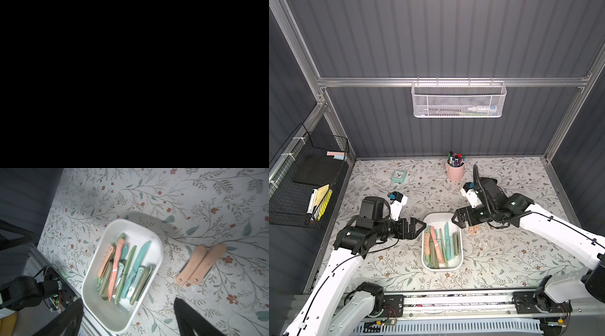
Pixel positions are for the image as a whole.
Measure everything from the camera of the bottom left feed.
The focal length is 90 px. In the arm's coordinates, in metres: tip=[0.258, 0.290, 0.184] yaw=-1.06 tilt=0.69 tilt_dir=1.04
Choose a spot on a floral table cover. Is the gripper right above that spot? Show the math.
Floral table cover: pixel (189, 197)
Going straight down, the gripper lands at: (151, 282)
Gap right in the picture ≈ 0.089 m
Gap up in the picture ≈ 0.196 m
Picture right, in the arm's axes = (cos(yaw), sin(yaw)) = (cos(-1.06), sin(-1.06)) = (0.489, -0.872)
Picture up, in the arm's axes = (-sin(yaw), cos(yaw)) = (0.872, 0.489)
Move = gap right × picture right + gap up × picture up = 0.089 × (0.489, -0.872) + 0.196 × (0.872, 0.489) = (0.214, 0.018) m
Target = tip + move = (0.258, 0.290) + (0.214, 0.018) = (0.472, 0.308) m
Distance to move = √(0.214² + 0.018²) = 0.215 m
Lined up (within 0.02 m)? 0.215 ≥ 0.02, so no
